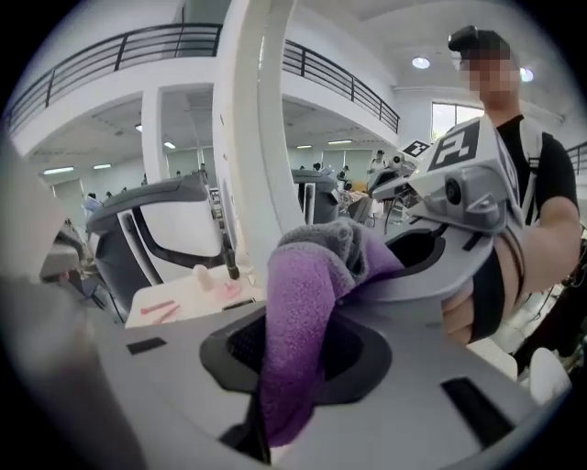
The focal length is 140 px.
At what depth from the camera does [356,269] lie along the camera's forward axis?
9.6cm

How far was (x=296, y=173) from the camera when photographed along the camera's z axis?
74.7 cm

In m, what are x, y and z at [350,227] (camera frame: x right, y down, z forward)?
(0.039, -0.005, 0.096)

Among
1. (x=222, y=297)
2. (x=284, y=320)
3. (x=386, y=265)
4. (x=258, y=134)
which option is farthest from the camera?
(x=222, y=297)

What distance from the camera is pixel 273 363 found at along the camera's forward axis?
0.07m

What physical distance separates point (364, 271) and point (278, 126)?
17.2 cm

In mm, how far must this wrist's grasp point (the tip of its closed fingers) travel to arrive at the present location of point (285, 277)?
45

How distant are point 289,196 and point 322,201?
70.7 centimetres

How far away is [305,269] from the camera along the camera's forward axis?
0.237 feet

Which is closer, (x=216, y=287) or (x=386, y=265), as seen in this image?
(x=386, y=265)

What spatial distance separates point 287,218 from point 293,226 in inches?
0.42

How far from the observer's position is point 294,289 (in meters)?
0.07

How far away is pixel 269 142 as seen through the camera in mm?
135

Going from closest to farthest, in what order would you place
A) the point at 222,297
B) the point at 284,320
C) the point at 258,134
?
the point at 284,320
the point at 258,134
the point at 222,297

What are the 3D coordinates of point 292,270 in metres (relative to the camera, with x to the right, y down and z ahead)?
(-0.002, 0.019, 0.073)

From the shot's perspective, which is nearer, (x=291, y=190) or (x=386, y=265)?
(x=386, y=265)

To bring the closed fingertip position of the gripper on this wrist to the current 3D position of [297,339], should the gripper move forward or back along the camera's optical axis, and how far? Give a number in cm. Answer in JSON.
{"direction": "back", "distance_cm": 4.0}

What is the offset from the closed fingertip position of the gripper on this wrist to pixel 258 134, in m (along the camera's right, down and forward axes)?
(-0.034, -0.160, 0.022)

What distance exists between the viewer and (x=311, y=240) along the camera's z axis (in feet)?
0.29

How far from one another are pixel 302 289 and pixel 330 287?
1.7cm

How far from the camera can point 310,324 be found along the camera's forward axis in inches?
2.71

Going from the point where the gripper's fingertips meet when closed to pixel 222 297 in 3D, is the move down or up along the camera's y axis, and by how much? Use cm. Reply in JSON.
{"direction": "down", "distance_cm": 8.5}

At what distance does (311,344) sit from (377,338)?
0.04 metres

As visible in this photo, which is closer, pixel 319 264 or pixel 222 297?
pixel 319 264

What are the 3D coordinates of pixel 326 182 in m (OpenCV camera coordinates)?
(0.179, -0.312, 0.803)

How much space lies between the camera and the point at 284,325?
0.07 metres

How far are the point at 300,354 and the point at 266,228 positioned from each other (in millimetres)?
113
